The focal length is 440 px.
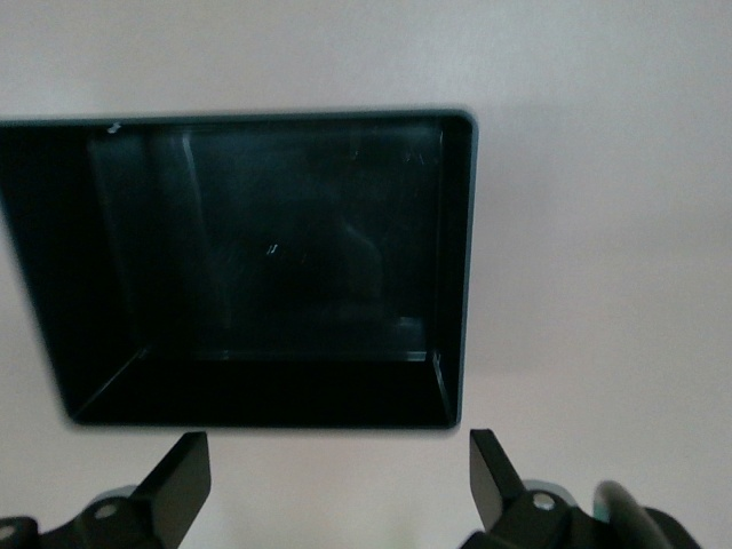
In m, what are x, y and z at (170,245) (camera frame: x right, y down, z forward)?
(-0.181, -0.028, 0.404)

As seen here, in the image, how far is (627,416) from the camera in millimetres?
449

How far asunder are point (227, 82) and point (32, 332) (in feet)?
1.063

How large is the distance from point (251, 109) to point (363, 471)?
0.386 meters

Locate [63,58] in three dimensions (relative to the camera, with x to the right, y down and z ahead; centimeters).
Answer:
(-24.6, -17.5, 35.3)

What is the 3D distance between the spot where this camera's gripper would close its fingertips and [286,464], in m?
0.368

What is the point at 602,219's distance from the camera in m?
0.380

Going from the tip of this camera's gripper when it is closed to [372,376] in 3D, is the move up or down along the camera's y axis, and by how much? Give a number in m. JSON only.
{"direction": "down", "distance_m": 0.034}

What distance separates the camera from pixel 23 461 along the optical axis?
0.505 metres

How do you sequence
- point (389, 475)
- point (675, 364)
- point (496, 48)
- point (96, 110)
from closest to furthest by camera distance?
1. point (496, 48)
2. point (96, 110)
3. point (675, 364)
4. point (389, 475)

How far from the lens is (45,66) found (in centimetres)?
35.6

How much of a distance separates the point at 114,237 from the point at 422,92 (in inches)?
11.82

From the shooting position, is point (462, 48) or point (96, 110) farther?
point (96, 110)

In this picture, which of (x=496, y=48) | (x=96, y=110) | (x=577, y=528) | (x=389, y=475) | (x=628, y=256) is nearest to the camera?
(x=577, y=528)

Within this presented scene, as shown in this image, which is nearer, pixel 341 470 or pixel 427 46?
pixel 427 46

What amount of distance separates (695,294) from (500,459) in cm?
37.9

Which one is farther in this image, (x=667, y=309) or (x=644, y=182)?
(x=667, y=309)

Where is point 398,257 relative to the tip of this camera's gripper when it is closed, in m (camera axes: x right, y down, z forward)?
(0.037, -0.076, 0.236)

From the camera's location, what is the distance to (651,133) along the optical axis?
0.354 m

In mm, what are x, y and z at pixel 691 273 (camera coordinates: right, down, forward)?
(289, -2, 393)

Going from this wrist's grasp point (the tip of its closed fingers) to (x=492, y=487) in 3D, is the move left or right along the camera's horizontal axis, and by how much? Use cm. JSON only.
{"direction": "right", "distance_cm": 4.4}

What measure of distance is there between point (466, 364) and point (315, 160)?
0.240 meters

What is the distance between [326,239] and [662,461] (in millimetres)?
425

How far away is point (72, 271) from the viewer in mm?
361

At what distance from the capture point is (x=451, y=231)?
0.368 metres

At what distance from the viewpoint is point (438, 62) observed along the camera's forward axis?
34.3cm

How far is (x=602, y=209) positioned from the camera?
0.377 meters
